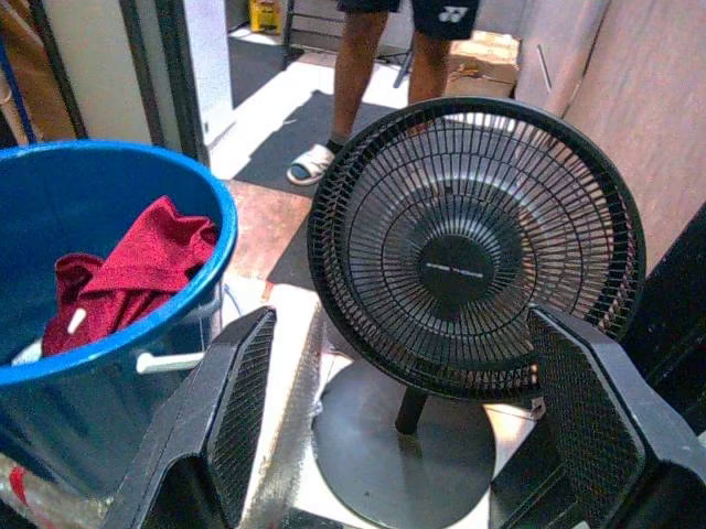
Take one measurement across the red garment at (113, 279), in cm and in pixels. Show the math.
Physical span: about 17.4 cm
Edges: (57, 314), (210, 221)
Span in pixels = sqrt((210 - 57)^2 + (314 - 221)^2) = 179 px
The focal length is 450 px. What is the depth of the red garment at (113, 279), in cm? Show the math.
Depth = focal length * physical span / span in pixels = 450 * 17.4 / 179 = 43.7 cm
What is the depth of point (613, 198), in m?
0.397
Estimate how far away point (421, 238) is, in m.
0.474
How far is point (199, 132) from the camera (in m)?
1.322
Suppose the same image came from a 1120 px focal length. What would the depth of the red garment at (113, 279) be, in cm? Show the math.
Depth = focal length * physical span / span in pixels = 1120 * 17.4 / 179 = 108.9 cm
